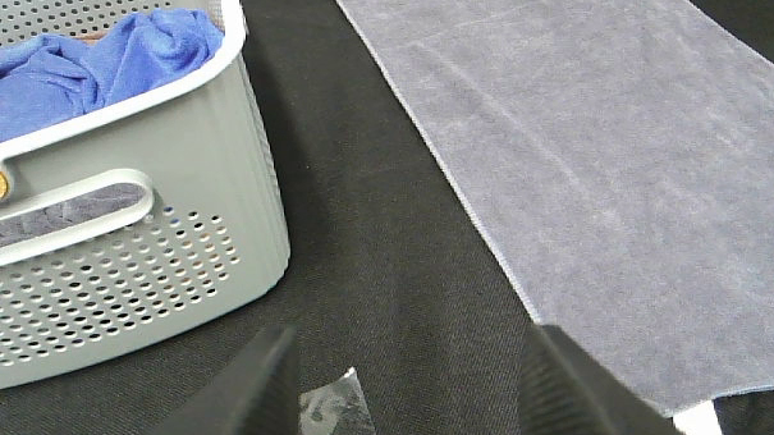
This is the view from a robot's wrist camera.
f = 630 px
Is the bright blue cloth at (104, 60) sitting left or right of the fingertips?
left
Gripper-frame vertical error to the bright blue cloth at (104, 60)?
0.004 metres up
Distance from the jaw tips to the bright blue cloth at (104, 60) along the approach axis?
0.386 metres
